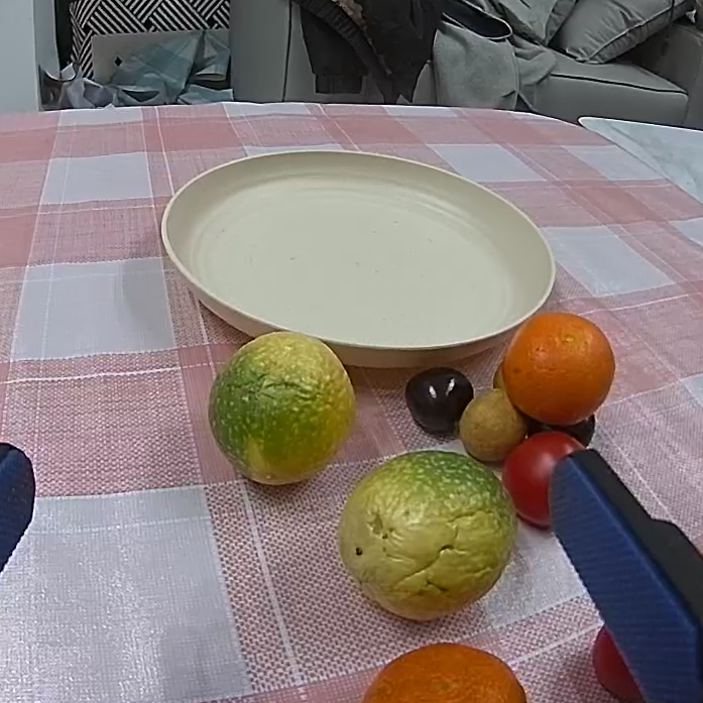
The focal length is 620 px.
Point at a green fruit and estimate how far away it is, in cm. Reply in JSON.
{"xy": [282, 399], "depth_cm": 18.0}
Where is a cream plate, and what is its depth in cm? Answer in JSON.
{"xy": [399, 262], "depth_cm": 32.7}
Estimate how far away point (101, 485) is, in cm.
19.4
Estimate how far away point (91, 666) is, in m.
0.14
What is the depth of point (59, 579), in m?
0.16
